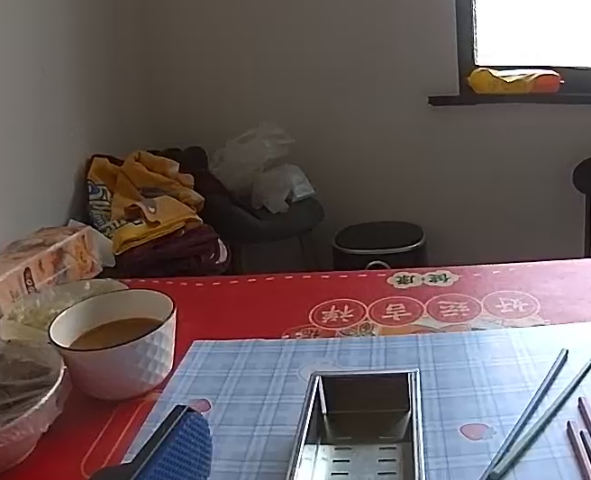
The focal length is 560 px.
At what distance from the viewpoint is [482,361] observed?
1.776 ft

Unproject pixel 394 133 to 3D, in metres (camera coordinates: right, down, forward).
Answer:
(0.258, -0.285, 1.448)

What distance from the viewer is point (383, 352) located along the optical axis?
591 mm

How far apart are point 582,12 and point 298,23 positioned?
0.834 m

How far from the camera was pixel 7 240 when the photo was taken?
90.3cm

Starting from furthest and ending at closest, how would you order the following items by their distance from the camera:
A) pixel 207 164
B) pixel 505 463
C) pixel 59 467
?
1. pixel 207 164
2. pixel 59 467
3. pixel 505 463

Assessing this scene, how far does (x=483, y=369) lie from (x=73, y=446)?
0.417m

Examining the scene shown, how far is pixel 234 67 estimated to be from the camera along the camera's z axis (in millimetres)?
1467

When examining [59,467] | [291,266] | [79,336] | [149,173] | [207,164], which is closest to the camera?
[59,467]

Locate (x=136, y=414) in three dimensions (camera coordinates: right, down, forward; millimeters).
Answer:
(-167, 171, 528)

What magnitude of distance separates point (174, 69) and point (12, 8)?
2.134 feet

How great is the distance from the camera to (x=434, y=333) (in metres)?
0.612

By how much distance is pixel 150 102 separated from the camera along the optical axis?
59.08 inches

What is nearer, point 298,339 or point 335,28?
point 298,339

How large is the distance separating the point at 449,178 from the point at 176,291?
893 millimetres

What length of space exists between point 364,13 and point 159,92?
0.608 meters

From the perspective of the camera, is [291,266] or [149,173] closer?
[149,173]

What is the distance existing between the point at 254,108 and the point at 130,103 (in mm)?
341

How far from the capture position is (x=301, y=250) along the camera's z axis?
1514 millimetres

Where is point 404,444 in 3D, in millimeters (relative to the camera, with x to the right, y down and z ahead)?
(85, 171, 436)

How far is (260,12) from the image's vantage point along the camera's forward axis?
4.657ft

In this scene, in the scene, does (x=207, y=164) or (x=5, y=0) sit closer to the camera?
(x=5, y=0)

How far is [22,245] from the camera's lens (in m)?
0.859
